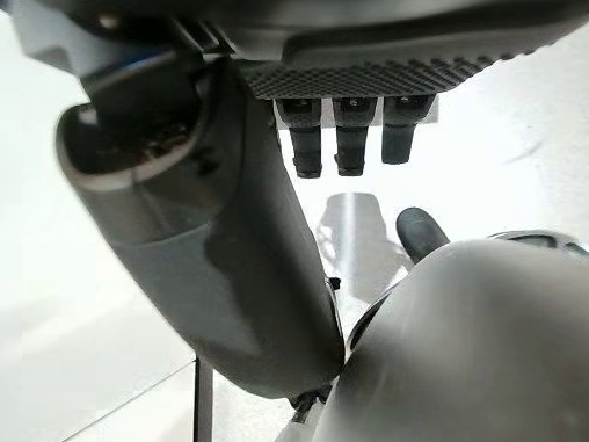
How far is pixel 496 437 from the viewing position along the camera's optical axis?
0.06 meters

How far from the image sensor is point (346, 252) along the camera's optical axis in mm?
644

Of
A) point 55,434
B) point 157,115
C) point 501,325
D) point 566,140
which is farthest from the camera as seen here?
point 566,140

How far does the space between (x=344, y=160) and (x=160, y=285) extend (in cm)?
13.7

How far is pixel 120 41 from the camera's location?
0.166ft

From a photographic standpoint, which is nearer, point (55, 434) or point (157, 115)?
point (157, 115)

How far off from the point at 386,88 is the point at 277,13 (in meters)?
0.04

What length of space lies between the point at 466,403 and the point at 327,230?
0.59m

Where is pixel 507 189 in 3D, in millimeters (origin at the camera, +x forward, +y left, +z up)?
(559, -348, 51)

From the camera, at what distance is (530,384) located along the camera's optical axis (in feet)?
0.21

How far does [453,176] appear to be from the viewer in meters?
0.58

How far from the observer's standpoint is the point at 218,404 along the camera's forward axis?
67.3 cm

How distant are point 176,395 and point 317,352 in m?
0.54

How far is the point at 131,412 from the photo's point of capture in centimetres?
45.5

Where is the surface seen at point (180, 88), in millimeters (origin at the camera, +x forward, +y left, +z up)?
(53, 16, 19)

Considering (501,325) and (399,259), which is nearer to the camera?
(501,325)

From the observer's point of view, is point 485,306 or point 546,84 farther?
point 546,84

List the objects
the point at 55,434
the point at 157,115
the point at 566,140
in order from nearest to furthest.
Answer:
the point at 157,115
the point at 55,434
the point at 566,140

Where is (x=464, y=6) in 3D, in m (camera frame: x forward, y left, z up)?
(0.048, -0.023, 0.029)

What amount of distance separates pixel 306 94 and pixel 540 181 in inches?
23.71

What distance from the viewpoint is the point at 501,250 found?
0.11m

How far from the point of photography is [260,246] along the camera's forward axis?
6.1 cm

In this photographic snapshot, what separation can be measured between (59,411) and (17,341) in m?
0.09
